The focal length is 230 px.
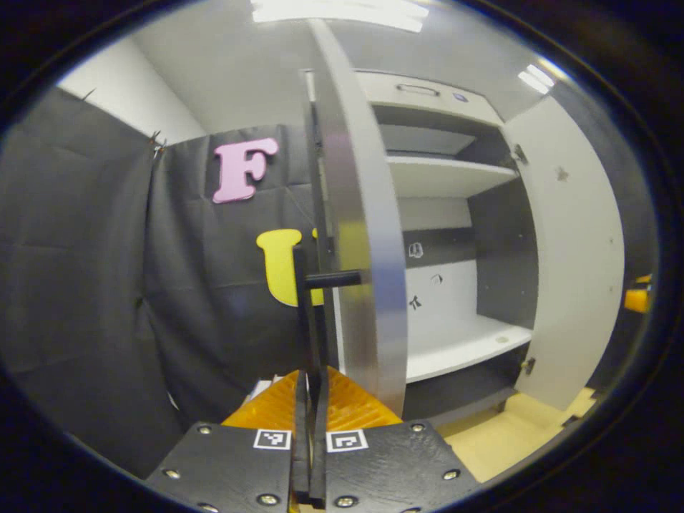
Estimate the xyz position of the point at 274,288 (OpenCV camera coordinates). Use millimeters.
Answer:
(-235, 129, 767)

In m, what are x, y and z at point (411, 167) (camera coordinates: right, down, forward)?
(0.163, -0.228, 0.467)

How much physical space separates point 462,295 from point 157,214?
1.19m

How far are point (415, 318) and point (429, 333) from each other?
0.275 feet

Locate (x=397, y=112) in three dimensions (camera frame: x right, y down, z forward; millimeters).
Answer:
(160, -425, 478)

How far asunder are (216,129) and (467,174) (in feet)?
8.49

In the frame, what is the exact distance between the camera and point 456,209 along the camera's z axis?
76.2 cm

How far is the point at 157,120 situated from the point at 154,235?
1569 mm

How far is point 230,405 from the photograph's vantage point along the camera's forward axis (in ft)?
2.30

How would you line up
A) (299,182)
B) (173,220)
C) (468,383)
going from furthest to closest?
(299,182)
(173,220)
(468,383)

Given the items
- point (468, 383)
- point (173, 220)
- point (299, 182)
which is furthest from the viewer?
point (299, 182)

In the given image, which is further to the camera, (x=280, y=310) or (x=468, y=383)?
(x=280, y=310)

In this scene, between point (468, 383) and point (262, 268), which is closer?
point (468, 383)

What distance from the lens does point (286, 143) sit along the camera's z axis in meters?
0.87

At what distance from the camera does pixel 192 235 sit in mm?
693

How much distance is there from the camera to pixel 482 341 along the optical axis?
20.14 inches

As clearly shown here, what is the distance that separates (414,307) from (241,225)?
2.236ft

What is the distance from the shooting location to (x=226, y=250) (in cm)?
72.7

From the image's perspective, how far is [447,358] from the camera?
0.47 meters

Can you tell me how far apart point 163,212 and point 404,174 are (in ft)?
2.69

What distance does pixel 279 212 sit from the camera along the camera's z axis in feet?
2.64

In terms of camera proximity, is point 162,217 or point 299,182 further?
point 299,182

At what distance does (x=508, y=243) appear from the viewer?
590 millimetres
